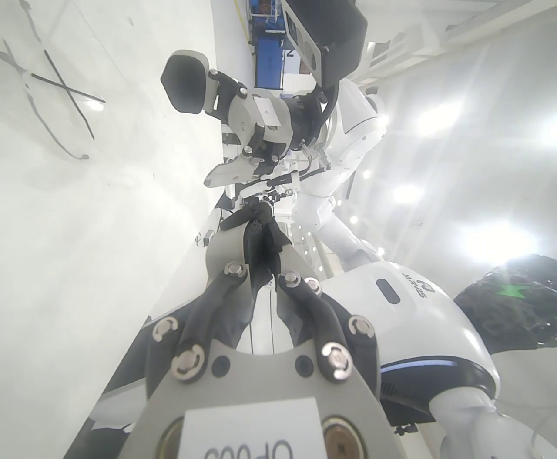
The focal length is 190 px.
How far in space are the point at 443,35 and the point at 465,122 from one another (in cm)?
172.9

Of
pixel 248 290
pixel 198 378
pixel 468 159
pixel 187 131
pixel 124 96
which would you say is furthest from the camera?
pixel 468 159

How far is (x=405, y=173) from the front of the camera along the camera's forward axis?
4590 millimetres

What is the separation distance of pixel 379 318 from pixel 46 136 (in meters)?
0.549

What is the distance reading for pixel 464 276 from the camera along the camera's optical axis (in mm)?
3626

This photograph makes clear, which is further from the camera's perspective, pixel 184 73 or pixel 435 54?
pixel 435 54

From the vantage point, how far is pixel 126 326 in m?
0.288

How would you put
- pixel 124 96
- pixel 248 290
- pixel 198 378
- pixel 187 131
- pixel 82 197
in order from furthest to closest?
pixel 187 131, pixel 124 96, pixel 82 197, pixel 248 290, pixel 198 378

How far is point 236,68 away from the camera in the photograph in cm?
378.6

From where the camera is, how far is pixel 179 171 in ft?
1.428

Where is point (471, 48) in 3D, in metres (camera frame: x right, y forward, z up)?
(3.665, 3.491, 3.223)

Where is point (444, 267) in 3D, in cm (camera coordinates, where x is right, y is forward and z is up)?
(356.7, 391.1, -79.1)

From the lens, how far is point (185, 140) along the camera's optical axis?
458 millimetres

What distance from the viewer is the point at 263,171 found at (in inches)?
8.85

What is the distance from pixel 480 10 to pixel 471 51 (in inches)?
23.51

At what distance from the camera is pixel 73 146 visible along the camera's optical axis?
199 mm

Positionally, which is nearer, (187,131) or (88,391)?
(88,391)

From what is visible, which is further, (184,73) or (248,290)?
(184,73)

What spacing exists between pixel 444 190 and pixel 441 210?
0.400 m

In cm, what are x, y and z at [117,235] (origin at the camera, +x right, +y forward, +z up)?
(-20.3, 26.2, -1.1)

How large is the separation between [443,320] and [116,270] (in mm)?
559

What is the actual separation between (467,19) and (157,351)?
6.239 metres

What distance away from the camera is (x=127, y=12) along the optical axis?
0.862ft
